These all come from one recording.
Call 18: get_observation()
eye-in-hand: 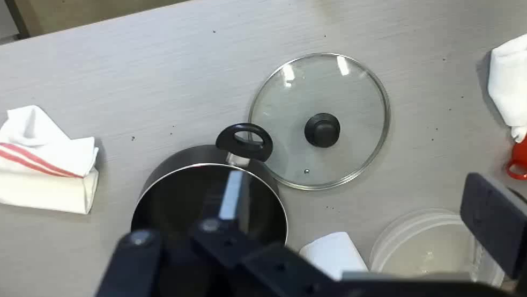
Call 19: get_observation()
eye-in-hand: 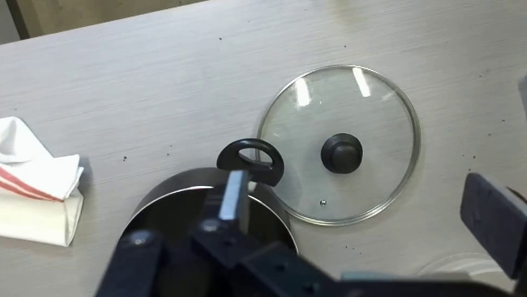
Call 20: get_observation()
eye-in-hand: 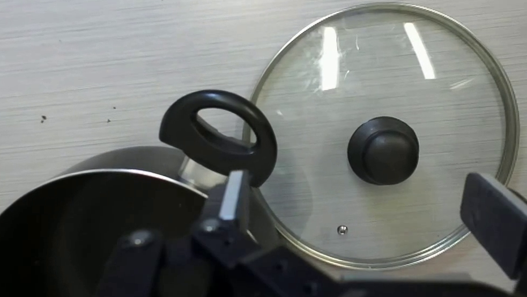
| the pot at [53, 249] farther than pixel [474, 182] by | 259 millimetres |
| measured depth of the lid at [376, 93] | 362 millimetres |
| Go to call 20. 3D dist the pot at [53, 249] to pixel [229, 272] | 377 millimetres |
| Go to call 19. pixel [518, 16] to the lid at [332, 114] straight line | 301 millimetres |
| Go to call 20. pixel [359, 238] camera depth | 394 millimetres |
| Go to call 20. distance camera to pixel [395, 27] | 347 millimetres |
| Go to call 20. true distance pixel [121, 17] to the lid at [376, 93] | 246 millimetres |
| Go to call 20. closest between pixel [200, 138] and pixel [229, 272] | pixel [229, 272] |
